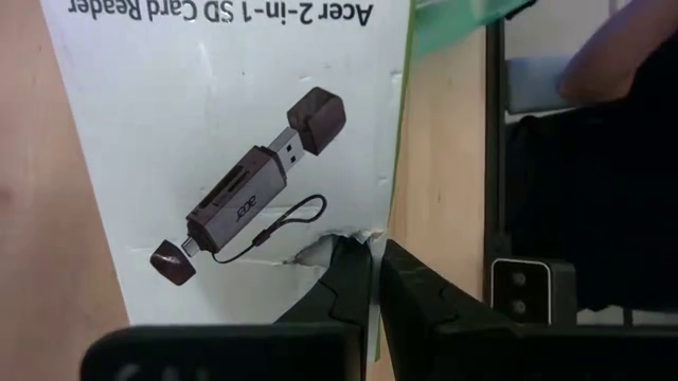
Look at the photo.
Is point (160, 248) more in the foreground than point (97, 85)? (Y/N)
N.
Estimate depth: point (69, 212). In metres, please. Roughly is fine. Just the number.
0.16
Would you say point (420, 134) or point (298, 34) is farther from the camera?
point (420, 134)
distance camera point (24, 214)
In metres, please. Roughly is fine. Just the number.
0.16
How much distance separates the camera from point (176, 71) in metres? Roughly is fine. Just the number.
0.08
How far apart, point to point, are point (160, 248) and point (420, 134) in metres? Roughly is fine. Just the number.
0.19
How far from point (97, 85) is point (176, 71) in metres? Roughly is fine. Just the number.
0.02
